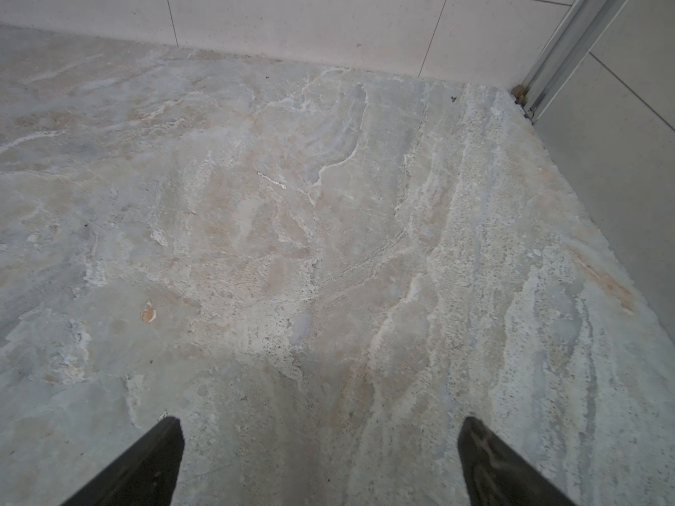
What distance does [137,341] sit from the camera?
14.4 cm

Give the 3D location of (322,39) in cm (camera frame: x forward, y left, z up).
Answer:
(36.7, 2.0, 24.4)

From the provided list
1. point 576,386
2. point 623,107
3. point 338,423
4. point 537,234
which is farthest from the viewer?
point 623,107

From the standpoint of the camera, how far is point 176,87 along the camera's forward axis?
11.09 inches

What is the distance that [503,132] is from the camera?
333 millimetres

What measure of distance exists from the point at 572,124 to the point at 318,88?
0.310 m

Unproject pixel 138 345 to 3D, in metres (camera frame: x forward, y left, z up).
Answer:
(0.143, 0.109, -0.047)

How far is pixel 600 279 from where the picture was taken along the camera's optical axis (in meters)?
0.234

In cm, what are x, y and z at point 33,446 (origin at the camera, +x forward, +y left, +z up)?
(11.1, 13.8, -8.2)

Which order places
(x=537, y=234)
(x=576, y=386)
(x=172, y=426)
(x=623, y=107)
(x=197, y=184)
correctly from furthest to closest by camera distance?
(x=623, y=107), (x=537, y=234), (x=197, y=184), (x=576, y=386), (x=172, y=426)

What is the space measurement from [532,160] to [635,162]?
0.318ft

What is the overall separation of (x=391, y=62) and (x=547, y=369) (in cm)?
36.7

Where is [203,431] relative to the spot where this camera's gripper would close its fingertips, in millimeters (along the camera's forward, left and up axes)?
(38, 55, -24)

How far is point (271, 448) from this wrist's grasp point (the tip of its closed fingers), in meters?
0.056

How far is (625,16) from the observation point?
341 mm

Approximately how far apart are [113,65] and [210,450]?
0.356 meters

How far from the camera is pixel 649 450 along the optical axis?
0.547 ft

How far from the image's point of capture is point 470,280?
0.690 feet

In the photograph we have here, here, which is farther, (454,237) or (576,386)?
(454,237)

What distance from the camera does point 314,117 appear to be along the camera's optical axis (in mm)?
290

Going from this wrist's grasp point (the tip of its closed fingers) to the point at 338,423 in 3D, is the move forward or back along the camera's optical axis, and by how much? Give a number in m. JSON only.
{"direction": "forward", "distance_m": 0.052}

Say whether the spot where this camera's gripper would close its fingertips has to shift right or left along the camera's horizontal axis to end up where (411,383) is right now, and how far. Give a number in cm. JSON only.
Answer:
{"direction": "right", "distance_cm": 5.0}

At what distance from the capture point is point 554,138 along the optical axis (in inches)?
15.82

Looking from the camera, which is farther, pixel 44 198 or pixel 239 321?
pixel 44 198

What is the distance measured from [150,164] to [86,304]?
11.5cm

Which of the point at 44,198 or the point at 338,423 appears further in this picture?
the point at 44,198

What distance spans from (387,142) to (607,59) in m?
0.270
